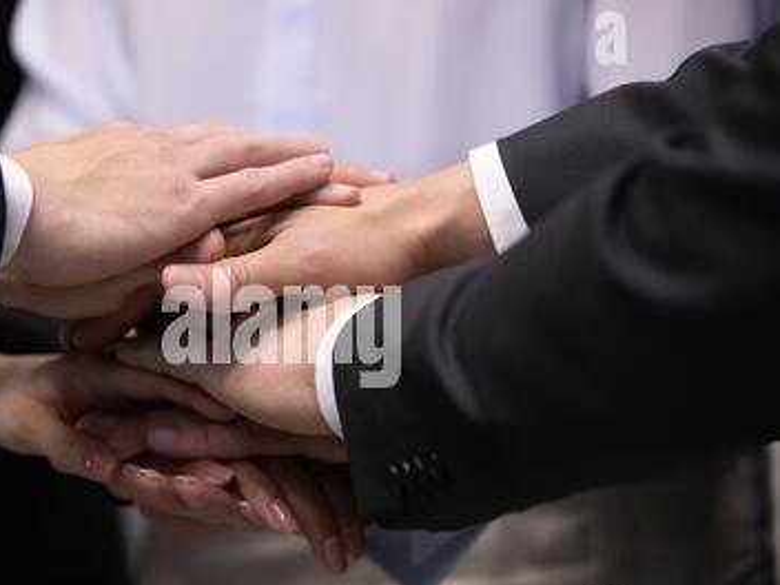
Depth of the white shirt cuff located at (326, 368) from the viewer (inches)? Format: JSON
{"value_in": 51.3}
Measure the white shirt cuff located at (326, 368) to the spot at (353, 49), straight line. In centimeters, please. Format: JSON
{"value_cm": 33.1}
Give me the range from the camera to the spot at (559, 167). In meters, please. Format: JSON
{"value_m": 1.348}
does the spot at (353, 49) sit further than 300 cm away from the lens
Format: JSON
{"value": false}
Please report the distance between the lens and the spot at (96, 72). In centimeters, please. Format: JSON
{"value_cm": 162.3}
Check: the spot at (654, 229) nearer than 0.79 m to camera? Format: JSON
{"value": false}
